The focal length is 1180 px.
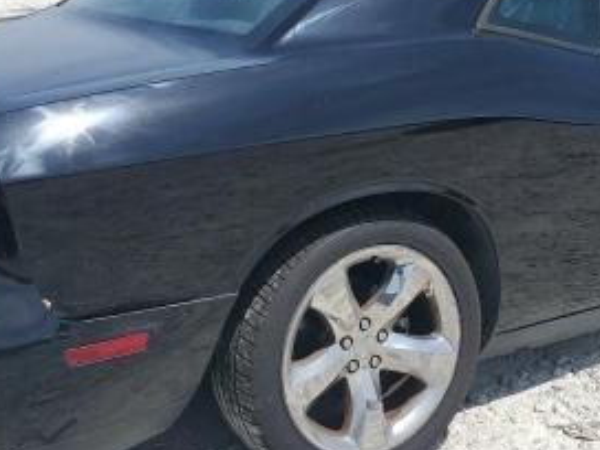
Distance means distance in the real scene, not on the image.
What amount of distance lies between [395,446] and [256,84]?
3.48ft

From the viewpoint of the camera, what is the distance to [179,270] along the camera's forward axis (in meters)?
2.76

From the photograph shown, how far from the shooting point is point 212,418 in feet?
12.0

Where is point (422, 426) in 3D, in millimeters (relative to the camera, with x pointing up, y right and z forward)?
(-556, 338, 3243)

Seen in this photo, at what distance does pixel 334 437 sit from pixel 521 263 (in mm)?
728

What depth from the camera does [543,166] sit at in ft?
10.7

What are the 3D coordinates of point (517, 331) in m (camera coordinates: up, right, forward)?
(-0.31, 0.63, 3.41)

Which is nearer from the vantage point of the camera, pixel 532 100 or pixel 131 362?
pixel 131 362

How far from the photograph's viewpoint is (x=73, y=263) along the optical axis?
8.66ft

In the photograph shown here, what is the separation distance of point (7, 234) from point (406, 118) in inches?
41.3

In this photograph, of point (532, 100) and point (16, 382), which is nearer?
point (16, 382)

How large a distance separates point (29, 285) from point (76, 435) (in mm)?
383

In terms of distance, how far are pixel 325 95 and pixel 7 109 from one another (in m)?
0.76

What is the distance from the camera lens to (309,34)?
3044 millimetres

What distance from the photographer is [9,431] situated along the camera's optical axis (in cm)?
265

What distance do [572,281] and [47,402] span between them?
5.18 ft

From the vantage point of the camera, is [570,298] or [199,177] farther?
[570,298]

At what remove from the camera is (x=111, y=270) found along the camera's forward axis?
268cm

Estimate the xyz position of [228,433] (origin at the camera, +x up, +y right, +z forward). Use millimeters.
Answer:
(-622, -211, 3556)

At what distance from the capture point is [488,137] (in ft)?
10.4

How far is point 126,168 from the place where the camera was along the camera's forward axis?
2673mm
